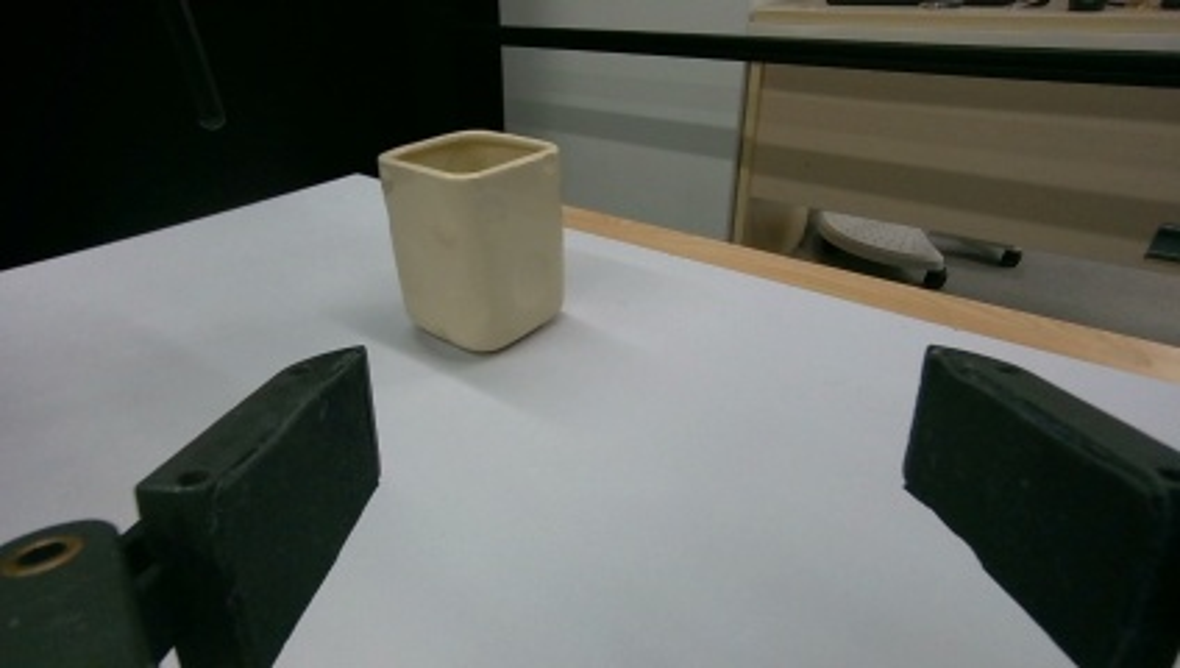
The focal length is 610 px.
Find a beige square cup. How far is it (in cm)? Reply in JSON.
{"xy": [468, 182], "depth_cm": 29.0}
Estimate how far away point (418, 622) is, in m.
0.205
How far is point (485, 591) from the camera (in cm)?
21.5
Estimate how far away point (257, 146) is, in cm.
112.7
